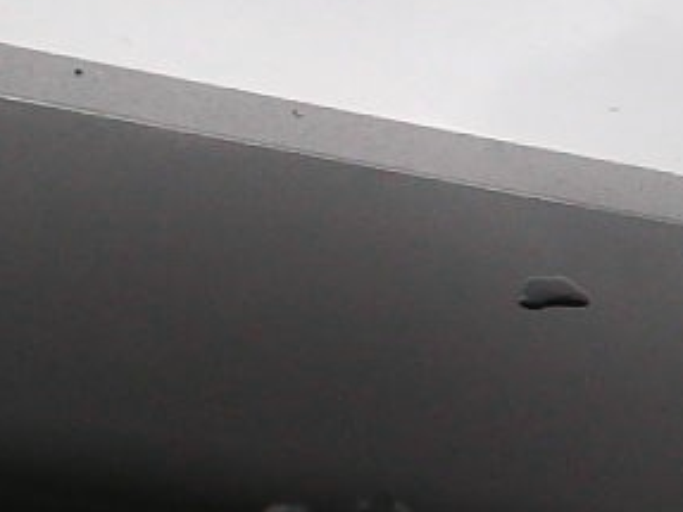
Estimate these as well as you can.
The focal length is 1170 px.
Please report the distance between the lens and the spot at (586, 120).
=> 22.6 inches.
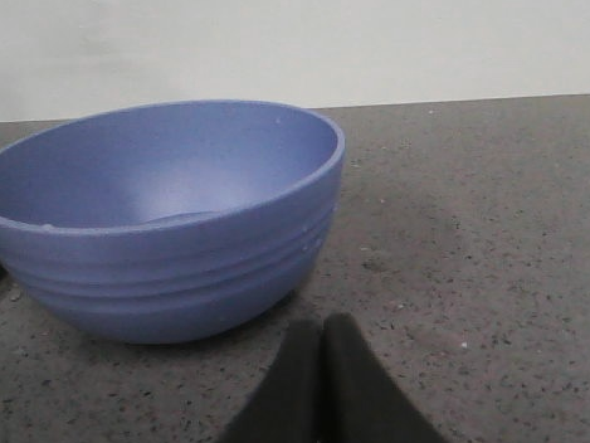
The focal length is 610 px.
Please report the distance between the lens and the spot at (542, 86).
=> 22.3 inches.
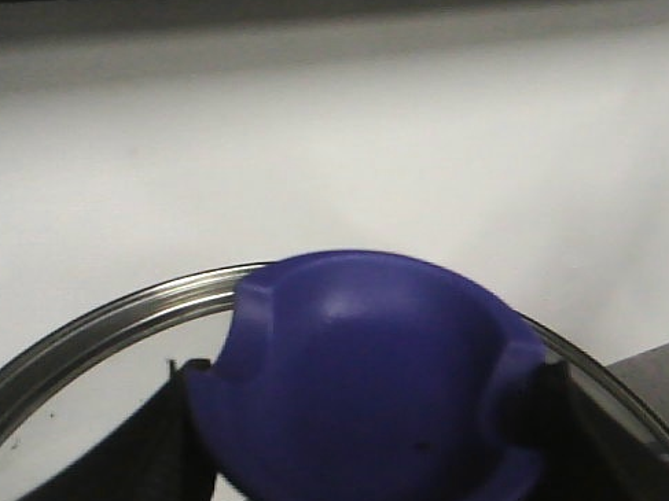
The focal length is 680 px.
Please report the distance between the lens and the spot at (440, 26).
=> 12.8 inches.
